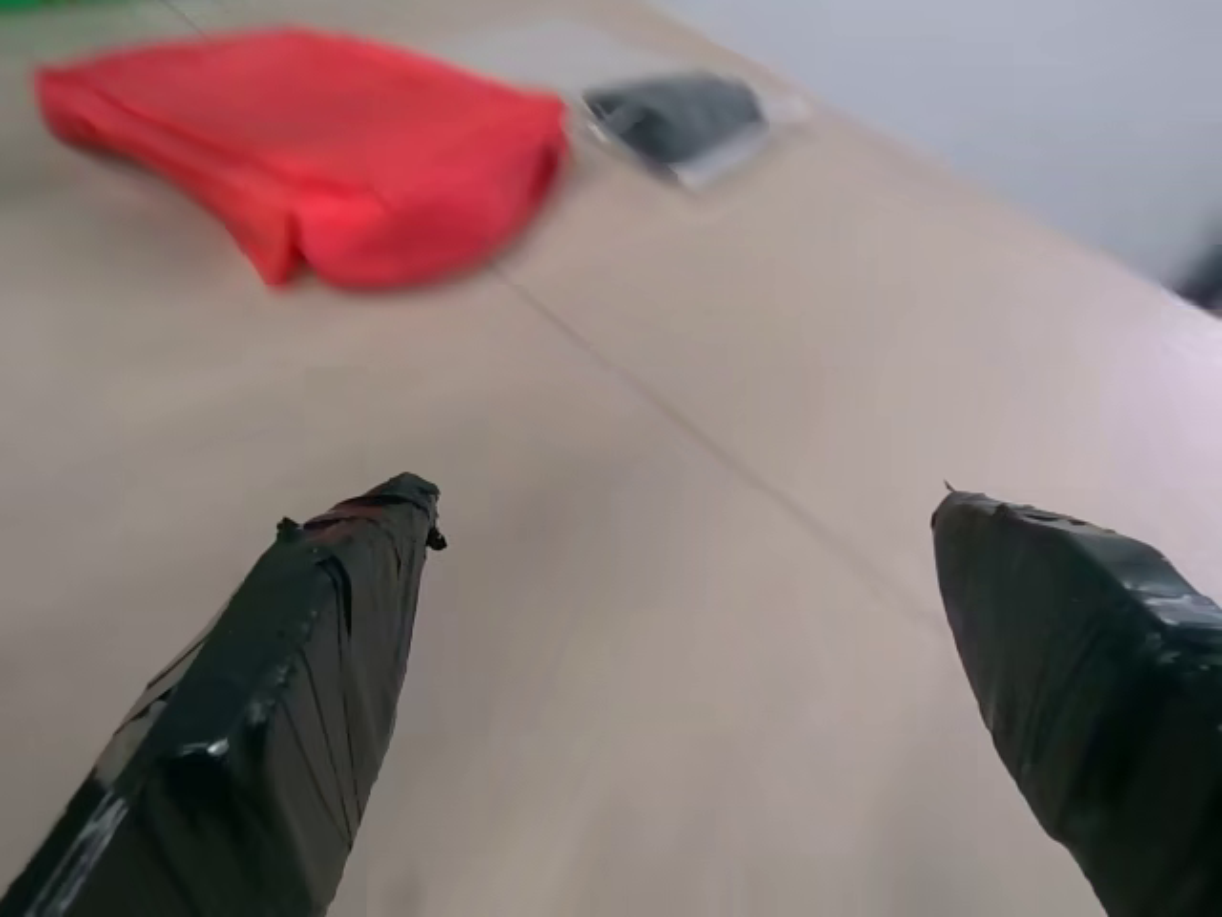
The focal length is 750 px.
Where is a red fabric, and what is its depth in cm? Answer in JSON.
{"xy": [375, 163], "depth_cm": 32.4}
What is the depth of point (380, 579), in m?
0.080
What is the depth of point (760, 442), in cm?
30.6
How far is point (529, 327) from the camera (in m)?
0.330
